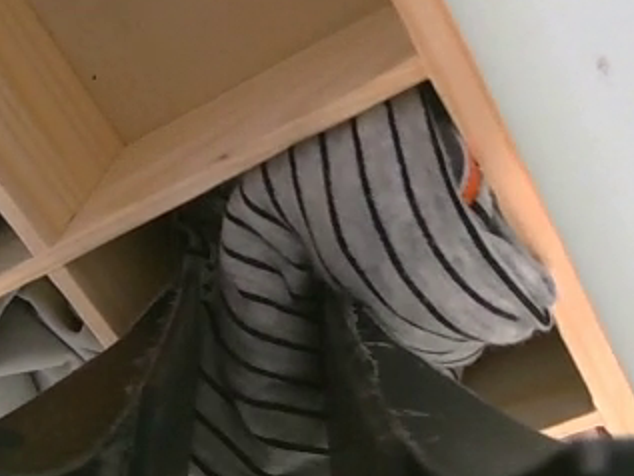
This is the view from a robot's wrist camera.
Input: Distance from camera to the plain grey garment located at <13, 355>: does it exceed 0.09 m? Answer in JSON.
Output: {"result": true}
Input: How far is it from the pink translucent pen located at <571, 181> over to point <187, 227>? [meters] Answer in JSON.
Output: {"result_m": null}
